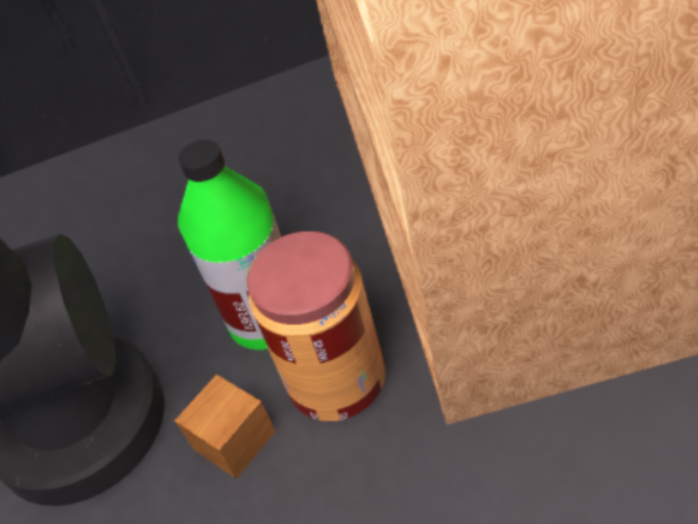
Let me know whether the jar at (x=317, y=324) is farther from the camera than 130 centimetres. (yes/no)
no
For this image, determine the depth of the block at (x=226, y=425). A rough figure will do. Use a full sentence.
The block at (x=226, y=425) has a depth from the camera of 61 centimetres.
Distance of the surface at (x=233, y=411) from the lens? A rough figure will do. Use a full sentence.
Measured from the camera, the surface at (x=233, y=411) is 61 centimetres away.
